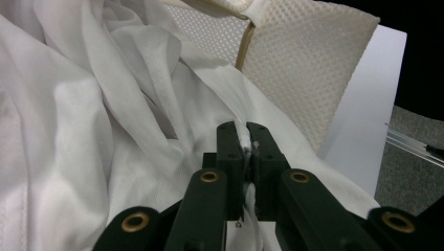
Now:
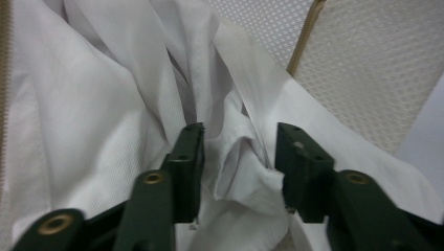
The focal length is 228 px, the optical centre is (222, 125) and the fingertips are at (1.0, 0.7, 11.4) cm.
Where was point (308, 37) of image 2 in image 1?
[244, 57]
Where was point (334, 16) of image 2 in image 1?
[262, 40]
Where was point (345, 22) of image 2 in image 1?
[271, 45]
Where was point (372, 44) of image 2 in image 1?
[293, 63]
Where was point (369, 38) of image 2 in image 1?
[291, 58]
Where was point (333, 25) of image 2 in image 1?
[262, 47]
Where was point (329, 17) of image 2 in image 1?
[258, 41]
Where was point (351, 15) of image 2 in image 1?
[275, 39]
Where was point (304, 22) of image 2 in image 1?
[239, 45]
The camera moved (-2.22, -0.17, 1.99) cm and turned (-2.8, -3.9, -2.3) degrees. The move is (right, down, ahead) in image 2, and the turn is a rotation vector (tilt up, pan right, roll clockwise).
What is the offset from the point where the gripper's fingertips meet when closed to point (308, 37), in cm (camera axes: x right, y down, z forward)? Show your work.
Same point in image 1: (244, 57)
Lens distortion: small
With the camera's turn undone = (244, 57) rotated by (2.8, 3.9, 2.3) degrees = (263, 45)
Parallax in x = 263 − 308 = -45 px
Pixels from centre = 263 − 222 = 41 px
Depth = (focal length × move right − pixels from centre × move ahead) / parallax = (228 × (-2.22) − 41 × 1.99) / (-45) = (-506.16 − 81.59) / (-45) = -587.75 / (-45) = 13.1 cm
Right of the camera = (x − centre x) × depth / focal length = (308 − 222) × 13.1 / 228 = 4.9 cm
Down from the camera = (y − centre y) × depth / focal length = (37 − 125) × 13.1 / 228 = -5.1 cm
Offset = (right, down, depth) − fingertips = (4.9, -5.1, 13.1) − (1.0, 0.7, 11.4) = (3.9, -5.8, 1.7) cm
Would closing now pinch that exact spot? no
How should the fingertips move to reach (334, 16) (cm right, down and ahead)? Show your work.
Same point in image 1: (262, 40)
Lens distortion: small
With the camera's turn undone = (262, 40) rotated by (2.8, 3.9, 2.3) degrees = (283, 28)
Parallax in x = 283 − 334 = -51 px
Pixels from centre = 283 − 222 = 61 px
Depth = (focal length × move right − pixels from centre × move ahead) / parallax = (228 × (-2.22) − 61 × 1.99) / (-51) = (-506.16 − 121.39) / (-51) = -627.55 / (-51) = 12.3 cm
Right of the camera = (x − centre x) × depth / focal length = (334 − 222) × 12.3 / 228 = 6.0 cm
Down from the camera = (y − centre y) × depth / focal length = (16 − 125) × 12.3 / 228 = -5.9 cm
Offset = (right, down, depth) − fingertips = (6.0, -5.9, 12.3) − (1.0, 0.7, 11.4) = (5.0, -6.6, 0.9) cm
Would closing now pinch that exact spot? no
